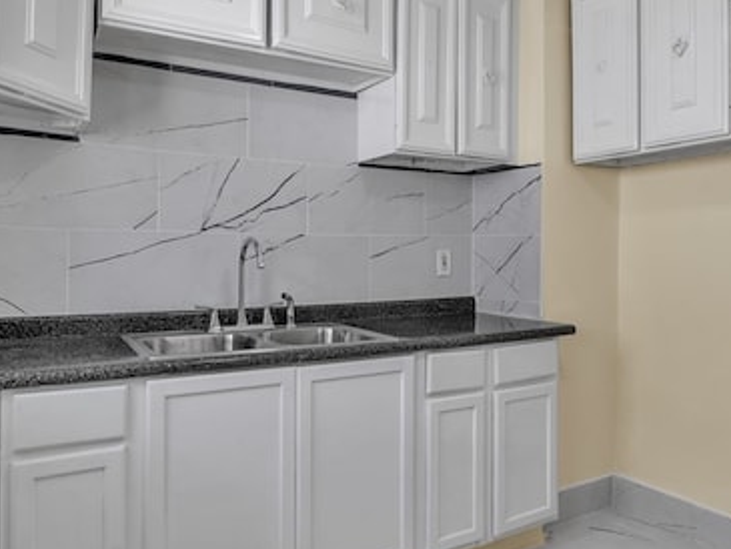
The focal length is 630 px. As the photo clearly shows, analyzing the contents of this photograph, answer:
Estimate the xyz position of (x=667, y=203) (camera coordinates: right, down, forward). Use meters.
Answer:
(1.27, -0.30, 2.61)

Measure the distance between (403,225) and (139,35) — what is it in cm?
131

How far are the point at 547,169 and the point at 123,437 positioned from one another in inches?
75.2

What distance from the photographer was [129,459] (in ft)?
5.33

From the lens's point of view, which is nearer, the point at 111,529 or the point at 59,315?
the point at 111,529

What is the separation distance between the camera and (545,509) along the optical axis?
239 centimetres

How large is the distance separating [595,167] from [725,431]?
3.93 ft

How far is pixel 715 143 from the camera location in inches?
86.9

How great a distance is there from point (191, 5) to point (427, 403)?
1489 millimetres

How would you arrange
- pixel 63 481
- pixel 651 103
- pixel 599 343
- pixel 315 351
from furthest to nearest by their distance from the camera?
pixel 599 343 → pixel 651 103 → pixel 315 351 → pixel 63 481

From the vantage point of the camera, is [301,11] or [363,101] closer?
[301,11]

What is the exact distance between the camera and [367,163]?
2.63 metres

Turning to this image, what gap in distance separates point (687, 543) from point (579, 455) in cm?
51

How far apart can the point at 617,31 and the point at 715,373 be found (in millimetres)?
1414

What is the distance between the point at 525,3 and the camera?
8.76 feet

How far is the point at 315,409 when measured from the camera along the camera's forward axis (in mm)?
1888

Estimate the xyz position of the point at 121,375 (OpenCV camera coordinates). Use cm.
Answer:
(-61, 25, 160)

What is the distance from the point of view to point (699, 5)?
2.17 metres

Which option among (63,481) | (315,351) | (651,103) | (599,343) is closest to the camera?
(63,481)

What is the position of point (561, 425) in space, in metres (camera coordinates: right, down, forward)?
(0.85, 0.65, 2.70)

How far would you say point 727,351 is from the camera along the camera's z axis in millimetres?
2421

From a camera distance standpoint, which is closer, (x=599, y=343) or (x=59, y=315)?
(x=59, y=315)

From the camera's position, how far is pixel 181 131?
89.1 inches
